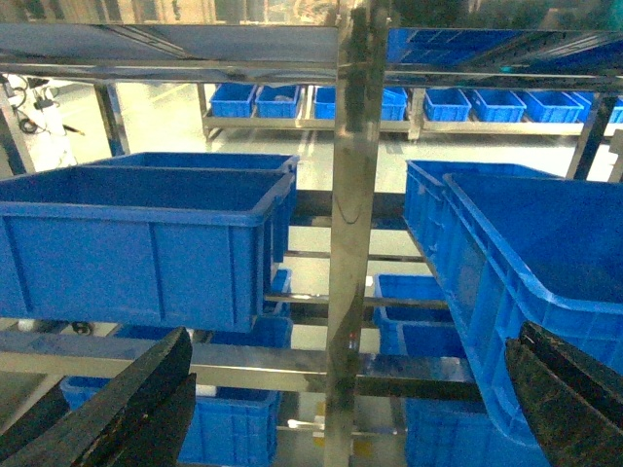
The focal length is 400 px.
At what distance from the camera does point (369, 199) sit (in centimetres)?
36.2

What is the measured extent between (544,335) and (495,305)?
0.364 metres

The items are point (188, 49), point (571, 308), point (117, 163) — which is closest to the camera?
point (571, 308)

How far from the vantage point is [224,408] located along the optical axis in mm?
742

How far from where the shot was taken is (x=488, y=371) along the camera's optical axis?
42.7cm

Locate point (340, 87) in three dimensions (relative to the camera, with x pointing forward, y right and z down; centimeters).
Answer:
(31.4, 1.5, -12.6)

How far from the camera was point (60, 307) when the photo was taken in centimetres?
54.7

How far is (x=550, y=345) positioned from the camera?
0.287 feet

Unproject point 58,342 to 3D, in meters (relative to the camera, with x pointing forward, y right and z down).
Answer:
(0.524, -0.353, 0.133)

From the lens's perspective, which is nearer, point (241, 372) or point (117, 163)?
point (241, 372)

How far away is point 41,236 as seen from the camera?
505 mm

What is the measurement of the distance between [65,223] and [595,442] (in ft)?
1.861

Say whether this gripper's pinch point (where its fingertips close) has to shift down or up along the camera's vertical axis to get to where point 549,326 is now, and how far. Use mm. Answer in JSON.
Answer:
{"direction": "down", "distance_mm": 46}

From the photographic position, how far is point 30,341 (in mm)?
525

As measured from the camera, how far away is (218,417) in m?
0.750

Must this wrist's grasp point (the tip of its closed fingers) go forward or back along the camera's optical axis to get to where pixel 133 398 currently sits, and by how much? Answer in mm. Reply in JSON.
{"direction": "back", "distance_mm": 23}

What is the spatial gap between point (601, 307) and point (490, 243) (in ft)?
0.489

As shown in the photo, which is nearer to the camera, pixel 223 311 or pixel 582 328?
pixel 582 328

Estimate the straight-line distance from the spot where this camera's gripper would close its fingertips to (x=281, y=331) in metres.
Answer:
0.921

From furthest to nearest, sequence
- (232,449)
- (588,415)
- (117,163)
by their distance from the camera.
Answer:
(117,163), (232,449), (588,415)

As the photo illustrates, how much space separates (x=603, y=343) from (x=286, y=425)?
0.817 meters

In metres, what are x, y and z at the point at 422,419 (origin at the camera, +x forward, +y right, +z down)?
(0.728, 0.189, 0.328)

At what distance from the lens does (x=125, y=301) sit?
533mm

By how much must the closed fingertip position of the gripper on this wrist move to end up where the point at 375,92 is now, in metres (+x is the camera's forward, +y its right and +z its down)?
(0.215, 0.035, -0.145)

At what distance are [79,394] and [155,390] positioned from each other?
835 mm

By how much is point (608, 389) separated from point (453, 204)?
1.860ft

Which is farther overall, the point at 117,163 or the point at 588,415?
the point at 117,163
